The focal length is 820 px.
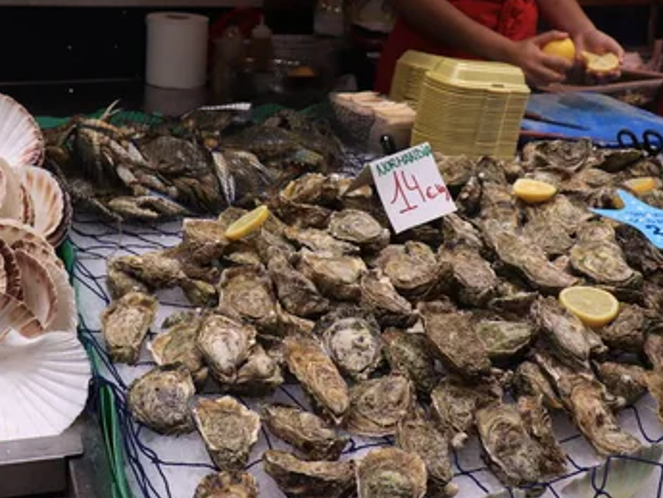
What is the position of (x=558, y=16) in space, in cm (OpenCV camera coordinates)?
(80, -83, 292)

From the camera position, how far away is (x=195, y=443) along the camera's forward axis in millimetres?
1043

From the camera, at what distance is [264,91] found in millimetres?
3085

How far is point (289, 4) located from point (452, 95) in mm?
1915

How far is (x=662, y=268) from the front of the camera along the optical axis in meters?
1.54

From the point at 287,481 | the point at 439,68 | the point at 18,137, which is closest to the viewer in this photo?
the point at 287,481

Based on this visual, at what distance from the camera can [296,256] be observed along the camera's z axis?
1.40 meters

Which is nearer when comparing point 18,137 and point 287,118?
point 18,137

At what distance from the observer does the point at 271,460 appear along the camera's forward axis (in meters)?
0.97

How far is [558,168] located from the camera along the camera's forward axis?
192cm

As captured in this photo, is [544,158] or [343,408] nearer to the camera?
[343,408]

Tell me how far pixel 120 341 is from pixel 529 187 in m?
0.95

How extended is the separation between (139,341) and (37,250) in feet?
0.65

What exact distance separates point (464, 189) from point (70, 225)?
2.57 feet

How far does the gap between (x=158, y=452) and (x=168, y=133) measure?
38.1 inches

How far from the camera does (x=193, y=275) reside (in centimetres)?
136

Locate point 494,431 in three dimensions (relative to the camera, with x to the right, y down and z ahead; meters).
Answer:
(0.21, 0.23, 1.09)

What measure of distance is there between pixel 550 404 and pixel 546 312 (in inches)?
6.6

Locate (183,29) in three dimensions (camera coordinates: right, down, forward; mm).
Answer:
(-569, -844, 3059)

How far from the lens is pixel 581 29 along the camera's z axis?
2.76 metres

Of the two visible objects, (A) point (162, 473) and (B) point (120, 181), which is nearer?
(A) point (162, 473)

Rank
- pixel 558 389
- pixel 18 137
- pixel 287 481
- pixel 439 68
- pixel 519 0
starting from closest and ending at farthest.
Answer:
pixel 287 481 < pixel 558 389 < pixel 18 137 < pixel 439 68 < pixel 519 0

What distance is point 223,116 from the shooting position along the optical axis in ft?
6.50
